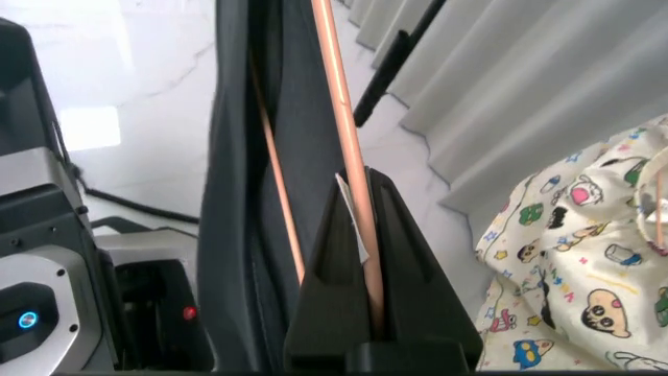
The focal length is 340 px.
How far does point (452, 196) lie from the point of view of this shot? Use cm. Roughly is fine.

142

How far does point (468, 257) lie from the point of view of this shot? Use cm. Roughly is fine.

139

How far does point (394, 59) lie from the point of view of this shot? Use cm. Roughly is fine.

71

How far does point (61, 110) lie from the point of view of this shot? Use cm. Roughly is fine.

111

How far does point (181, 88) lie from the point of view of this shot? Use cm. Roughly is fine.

128

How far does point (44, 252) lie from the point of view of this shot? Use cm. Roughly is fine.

36

